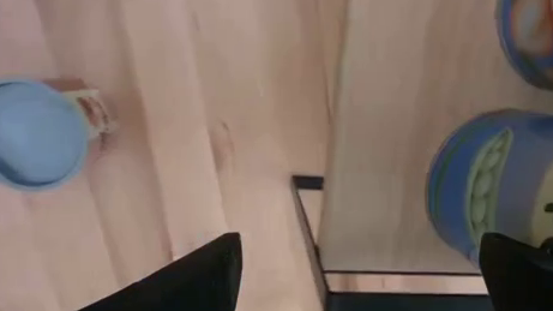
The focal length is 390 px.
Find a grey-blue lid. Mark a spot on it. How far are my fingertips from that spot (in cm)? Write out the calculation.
Where the fingertips would meet: pixel (368, 246), depth ≈ 10.9 cm
Grey-blue lid: pixel (23, 124), depth ≈ 21.6 cm
Forward = object depth - fingertip depth = 21.6 - 10.9 = 10.7 cm
Right of the fingertips ≈ -18.2 cm
Down from the fingertips ≈ -5.0 cm
Distance = √(forward² + right² + down²) = √(10.7² + (-18.2)² + (-5.0)²) = 21.7 cm
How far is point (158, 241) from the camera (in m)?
0.302
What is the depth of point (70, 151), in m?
0.223
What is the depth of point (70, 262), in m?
0.294
